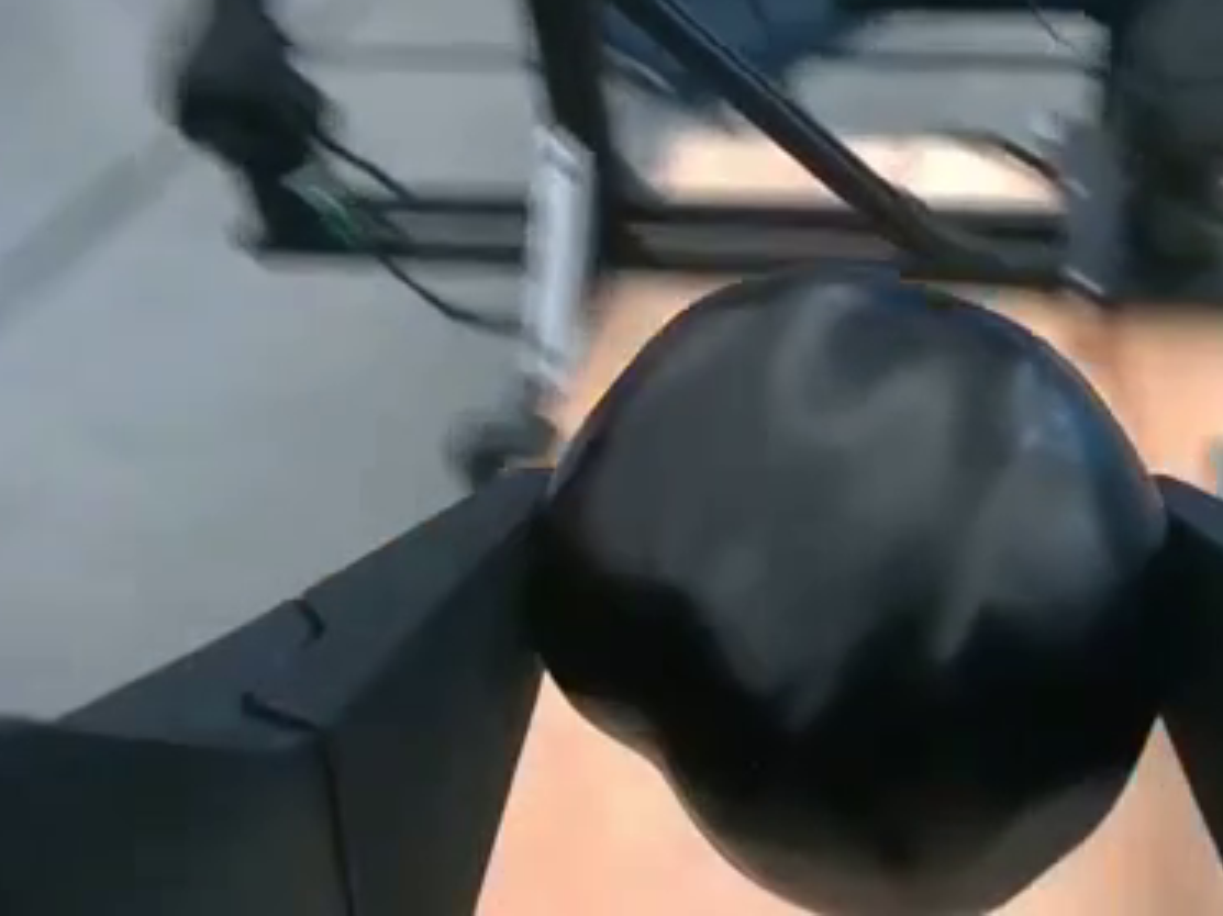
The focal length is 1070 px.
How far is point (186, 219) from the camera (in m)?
2.39
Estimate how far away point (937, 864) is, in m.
0.08
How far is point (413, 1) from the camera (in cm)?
327.0
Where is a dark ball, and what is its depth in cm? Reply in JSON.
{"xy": [845, 568], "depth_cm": 7.8}
